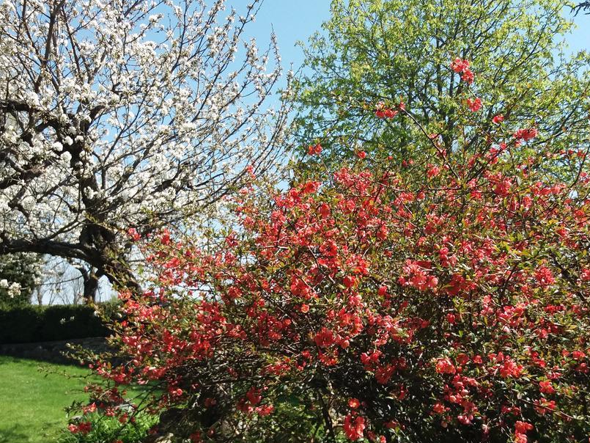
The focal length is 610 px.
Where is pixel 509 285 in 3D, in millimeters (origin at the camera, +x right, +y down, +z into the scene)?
(1141, 345, 3306)

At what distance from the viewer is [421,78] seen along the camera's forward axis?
54.1 feet

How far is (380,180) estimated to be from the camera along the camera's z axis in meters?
4.34

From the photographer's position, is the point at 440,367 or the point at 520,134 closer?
the point at 440,367

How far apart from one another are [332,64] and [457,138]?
44.0 feet

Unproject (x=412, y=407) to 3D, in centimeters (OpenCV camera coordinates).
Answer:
(63, 100, 327)

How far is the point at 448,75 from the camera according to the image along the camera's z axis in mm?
16097

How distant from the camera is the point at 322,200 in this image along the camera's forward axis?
383 centimetres

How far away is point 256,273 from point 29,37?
6.74m

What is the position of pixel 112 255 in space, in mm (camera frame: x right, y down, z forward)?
(-1584, 296, 5222)

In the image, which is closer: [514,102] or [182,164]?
[514,102]

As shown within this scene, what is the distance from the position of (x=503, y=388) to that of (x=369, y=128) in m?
14.1

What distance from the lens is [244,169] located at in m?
9.46

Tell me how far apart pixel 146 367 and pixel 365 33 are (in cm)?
1507

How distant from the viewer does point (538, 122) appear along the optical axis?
13.0 meters

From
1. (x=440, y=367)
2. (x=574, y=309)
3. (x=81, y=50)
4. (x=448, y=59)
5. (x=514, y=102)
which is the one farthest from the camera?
(x=448, y=59)

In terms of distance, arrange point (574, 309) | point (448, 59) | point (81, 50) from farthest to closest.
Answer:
point (448, 59) > point (81, 50) > point (574, 309)

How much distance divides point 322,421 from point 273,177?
190 inches

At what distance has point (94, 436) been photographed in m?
6.92

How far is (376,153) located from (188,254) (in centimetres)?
204

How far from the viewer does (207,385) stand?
3944 mm

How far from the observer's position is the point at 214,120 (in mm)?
9947

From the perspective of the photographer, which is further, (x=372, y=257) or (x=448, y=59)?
(x=448, y=59)
